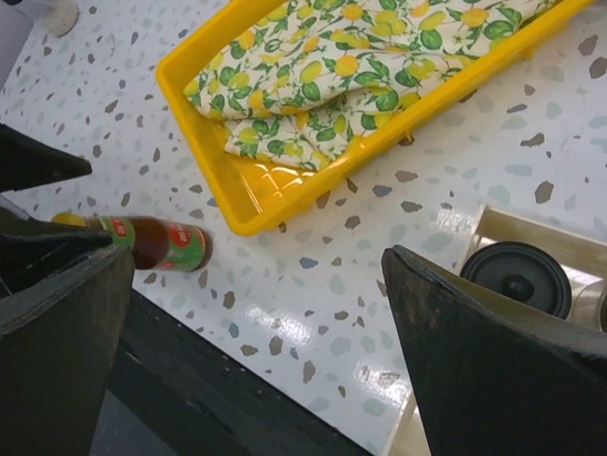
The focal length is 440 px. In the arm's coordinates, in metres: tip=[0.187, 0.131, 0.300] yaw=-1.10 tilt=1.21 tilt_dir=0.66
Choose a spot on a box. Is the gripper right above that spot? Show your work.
Box: pixel (486, 216)
Spot straight below the gripper: (399, 296)
Gap right in the image ≈ 0.079 m
Gap up in the image ≈ 0.054 m
Image right, in the arm's axes = (cos(yaw), sin(yaw)) = (cos(-1.10), sin(-1.10)) = (0.454, -0.891)
Image up, in the arm's axes = (-sin(yaw), cos(yaw)) = (0.891, 0.454)
Move = gap right · image right + gap up · image up = 0.079 · (0.454, -0.891) + 0.054 · (0.891, 0.454) = (0.084, -0.046) m
Goal = tip + move = (0.187, 0.131) + (0.084, -0.046) = (0.271, 0.085) m
Distance to move = √(0.084² + (-0.046)²) = 0.096 m
Lined up (within 0.02 m)? 0.096 ≥ 0.02, so no
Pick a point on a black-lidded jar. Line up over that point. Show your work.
Black-lidded jar: pixel (518, 276)
Spot straight below the gripper: (399, 296)
Gap right in the image ≈ 0.090 m
Gap up in the image ≈ 0.002 m
Image right, in the arm's axes = (cos(yaw), sin(yaw)) = (cos(-1.10), sin(-1.10)) = (0.454, -0.891)
Image up, in the arm's axes = (-sin(yaw), cos(yaw)) = (0.891, 0.454)
Move = gap right · image right + gap up · image up = 0.090 · (0.454, -0.891) + 0.002 · (0.891, 0.454) = (0.043, -0.079) m
Goal = tip + move = (0.187, 0.131) + (0.043, -0.079) = (0.230, 0.052) m
Distance to move = √(0.043² + (-0.079)²) = 0.090 m
Already lined up (within 0.02 m)? 0.090 ≥ 0.02, so no
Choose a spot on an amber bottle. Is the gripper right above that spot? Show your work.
Amber bottle: pixel (158, 244)
Spot straight below the gripper: (399, 296)
Gap right in the image ≈ -0.202 m
Gap up in the image ≈ 0.048 m
Image right, in the arm's axes = (cos(yaw), sin(yaw)) = (cos(-1.10), sin(-1.10)) = (0.454, -0.891)
Image up, in the arm's axes = (-sin(yaw), cos(yaw)) = (0.891, 0.454)
Move = gap right · image right + gap up · image up = -0.202 · (0.454, -0.891) + 0.048 · (0.891, 0.454) = (-0.049, 0.202) m
Goal = tip + move = (0.187, 0.131) + (-0.049, 0.202) = (0.138, 0.333) m
Distance to move = √((-0.049)² + 0.202²) = 0.208 m
Lined up (within 0.02 m)? 0.208 ≥ 0.02, so no
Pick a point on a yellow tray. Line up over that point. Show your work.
Yellow tray: pixel (196, 134)
Spot straight below the gripper: (399, 296)
Gap right in the image ≈ -0.189 m
Gap up in the image ≈ 0.174 m
Image right, in the arm's axes = (cos(yaw), sin(yaw)) = (cos(-1.10), sin(-1.10)) = (0.454, -0.891)
Image up, in the arm's axes = (-sin(yaw), cos(yaw)) = (0.891, 0.454)
Move = gap right · image right + gap up · image up = -0.189 · (0.454, -0.891) + 0.174 · (0.891, 0.454) = (0.069, 0.247) m
Goal = tip + move = (0.187, 0.131) + (0.069, 0.247) = (0.256, 0.378) m
Distance to move = √(0.069² + 0.247²) = 0.256 m
Already lined up (within 0.02 m)? 0.256 ≥ 0.02, so no
